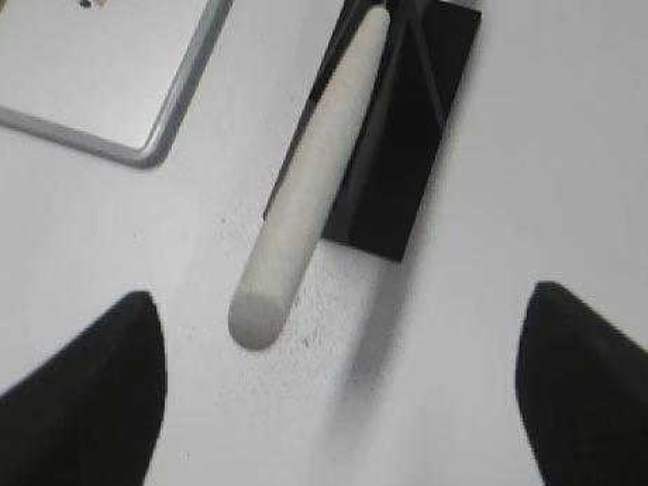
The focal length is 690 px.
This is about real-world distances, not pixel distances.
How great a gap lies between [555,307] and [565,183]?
0.286m

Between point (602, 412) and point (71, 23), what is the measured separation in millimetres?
387

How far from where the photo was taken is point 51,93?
0.393 meters

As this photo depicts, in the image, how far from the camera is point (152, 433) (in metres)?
0.114

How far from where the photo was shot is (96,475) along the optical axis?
9.2cm

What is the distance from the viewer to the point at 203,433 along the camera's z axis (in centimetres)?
36.0

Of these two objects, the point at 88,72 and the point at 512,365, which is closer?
the point at 512,365

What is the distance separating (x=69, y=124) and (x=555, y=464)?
348 millimetres

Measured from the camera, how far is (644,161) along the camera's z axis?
0.371m

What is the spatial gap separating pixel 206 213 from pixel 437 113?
0.447 feet

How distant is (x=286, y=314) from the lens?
221 millimetres

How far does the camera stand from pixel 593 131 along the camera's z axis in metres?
0.376

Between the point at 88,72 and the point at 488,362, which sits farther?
the point at 88,72

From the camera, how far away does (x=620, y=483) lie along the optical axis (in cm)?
8.7

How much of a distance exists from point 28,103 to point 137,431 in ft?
1.098

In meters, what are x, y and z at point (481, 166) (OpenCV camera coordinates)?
(0.087, -0.042, 0.377)

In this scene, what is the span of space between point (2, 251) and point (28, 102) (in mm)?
84

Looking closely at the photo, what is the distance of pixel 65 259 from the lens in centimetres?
37.9

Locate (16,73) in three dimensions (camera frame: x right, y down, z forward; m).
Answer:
(-0.174, -0.096, 0.396)

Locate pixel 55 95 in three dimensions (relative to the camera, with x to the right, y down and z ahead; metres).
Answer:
(-0.150, -0.083, 0.392)
